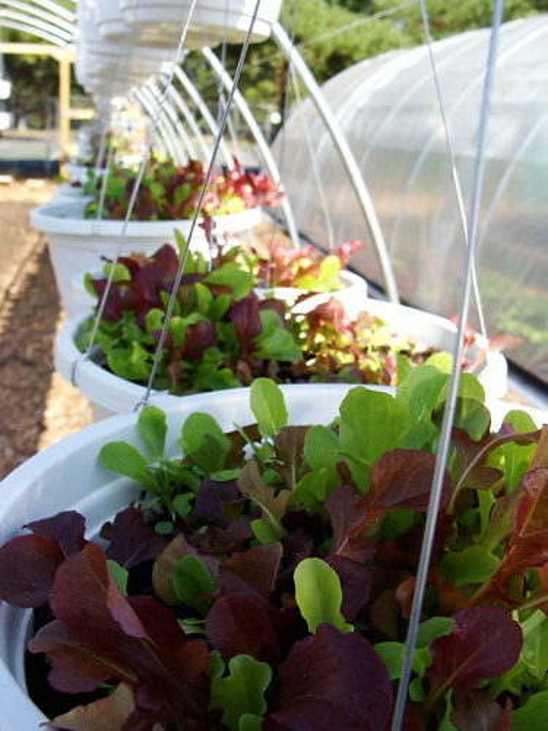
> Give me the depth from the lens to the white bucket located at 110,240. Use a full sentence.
The camera sees the white bucket located at 110,240 at a depth of 1560 mm.
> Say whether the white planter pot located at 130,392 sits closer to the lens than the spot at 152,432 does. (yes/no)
No
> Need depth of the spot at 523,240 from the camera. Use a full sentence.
Relative to the camera, the spot at 523,240 sits at a depth of 2136 mm.
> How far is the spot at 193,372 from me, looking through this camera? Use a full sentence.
The range from the camera to the spot at 193,372 is 1042 mm.
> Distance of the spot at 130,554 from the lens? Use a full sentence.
The camera sees the spot at 130,554 at a depth of 795 mm.
